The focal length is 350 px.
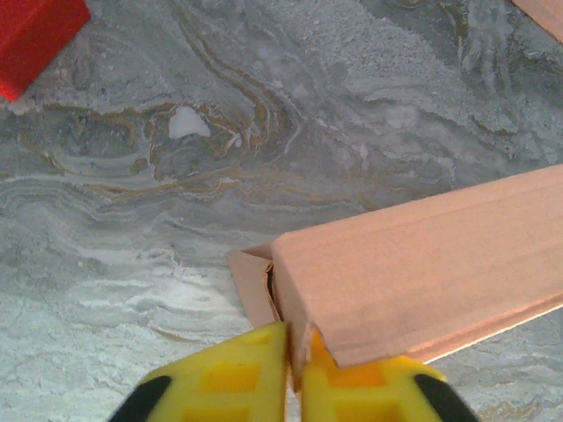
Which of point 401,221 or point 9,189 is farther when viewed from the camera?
point 9,189

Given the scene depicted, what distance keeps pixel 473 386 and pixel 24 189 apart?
28.5 centimetres

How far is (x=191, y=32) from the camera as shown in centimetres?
19.0

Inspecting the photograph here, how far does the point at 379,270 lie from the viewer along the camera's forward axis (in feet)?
0.270

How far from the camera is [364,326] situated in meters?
0.072

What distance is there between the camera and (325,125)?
0.207 m

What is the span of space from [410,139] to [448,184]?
0.130ft

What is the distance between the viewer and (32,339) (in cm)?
16.2

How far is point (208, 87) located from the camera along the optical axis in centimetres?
19.1

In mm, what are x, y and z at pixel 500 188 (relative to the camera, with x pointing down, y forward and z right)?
(-7, 103, 65)

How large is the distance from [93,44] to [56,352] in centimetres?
15.5

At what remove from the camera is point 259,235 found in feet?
0.635

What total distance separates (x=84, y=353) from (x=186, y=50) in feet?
0.544

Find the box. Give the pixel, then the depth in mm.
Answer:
(422, 255), 86 mm

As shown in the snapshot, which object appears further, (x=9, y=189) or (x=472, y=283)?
(x=9, y=189)

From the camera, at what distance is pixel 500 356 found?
0.230 meters

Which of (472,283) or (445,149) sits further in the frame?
(445,149)

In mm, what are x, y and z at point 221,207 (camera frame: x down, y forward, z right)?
(-2, 189, -35)
